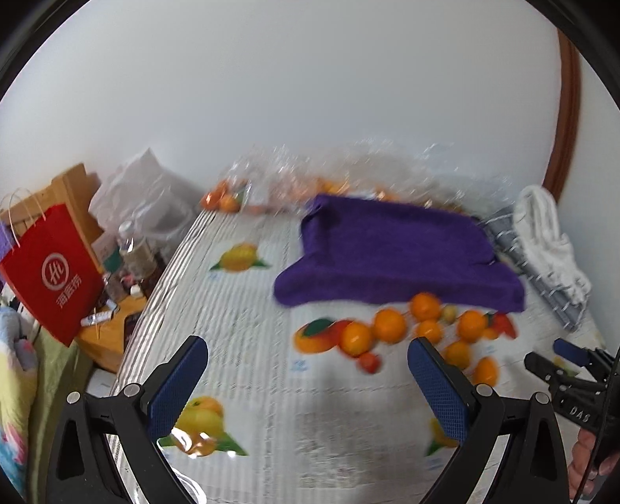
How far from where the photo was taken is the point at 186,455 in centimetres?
13.4

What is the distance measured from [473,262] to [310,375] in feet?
1.102

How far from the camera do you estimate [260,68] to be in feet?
1.295

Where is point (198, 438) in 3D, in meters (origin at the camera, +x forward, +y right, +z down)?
(0.150, -0.100, 0.163)

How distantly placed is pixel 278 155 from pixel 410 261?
30.1 centimetres

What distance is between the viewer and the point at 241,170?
419mm

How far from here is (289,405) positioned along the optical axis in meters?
0.189

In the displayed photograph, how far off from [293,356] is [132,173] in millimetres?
447

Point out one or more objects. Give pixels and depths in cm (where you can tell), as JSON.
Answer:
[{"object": "towel", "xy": [393, 252], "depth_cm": 36.6}, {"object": "red paper bag", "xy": [53, 268]}]

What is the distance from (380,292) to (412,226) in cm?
21.4

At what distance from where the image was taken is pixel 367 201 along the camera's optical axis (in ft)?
1.433

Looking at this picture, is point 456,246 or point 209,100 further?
point 209,100

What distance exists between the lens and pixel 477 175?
45.1 centimetres

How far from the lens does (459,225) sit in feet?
1.403

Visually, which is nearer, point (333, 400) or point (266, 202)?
point (333, 400)

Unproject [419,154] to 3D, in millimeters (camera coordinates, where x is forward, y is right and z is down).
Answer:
(441, 226, -207)

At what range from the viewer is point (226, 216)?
0.436 metres

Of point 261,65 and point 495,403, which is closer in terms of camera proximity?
point 495,403
